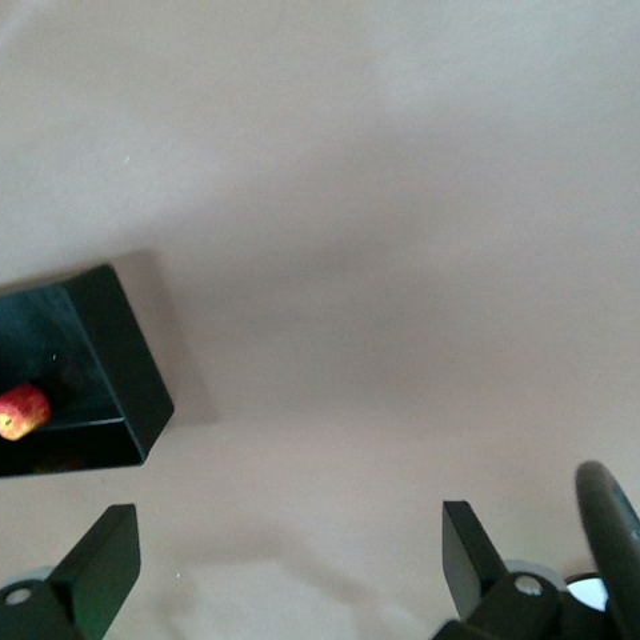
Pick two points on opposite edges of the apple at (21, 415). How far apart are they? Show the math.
Actual span ~ 6.3 cm
Opposite edges: (7, 392), (31, 431)
Span in pixels = sqrt((31 - 7)**2 + (431 - 392)**2) = 46 px
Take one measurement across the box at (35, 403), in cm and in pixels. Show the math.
Actual span ~ 24.4 cm
Opposite edges: (7, 295), (54, 471)
Span in pixels = sqrt((54 - 7)**2 + (471 - 295)**2) = 182 px
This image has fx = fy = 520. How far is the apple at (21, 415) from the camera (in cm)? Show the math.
Distance from the camera = focal length * actual span / span in pixels = 520 * 6.3 / 46 = 71.2 cm
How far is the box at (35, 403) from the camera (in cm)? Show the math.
Distance from the camera = focal length * actual span / span in pixels = 520 * 24.4 / 182 = 69.7 cm
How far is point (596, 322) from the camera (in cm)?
54.0
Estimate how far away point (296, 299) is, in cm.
61.0
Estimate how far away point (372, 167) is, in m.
0.53
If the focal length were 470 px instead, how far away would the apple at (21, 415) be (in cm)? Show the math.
Distance from the camera = focal length * actual span / span in pixels = 470 * 6.3 / 46 = 64.4 cm
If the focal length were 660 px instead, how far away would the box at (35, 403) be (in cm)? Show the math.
Distance from the camera = focal length * actual span / span in pixels = 660 * 24.4 / 182 = 88.5 cm
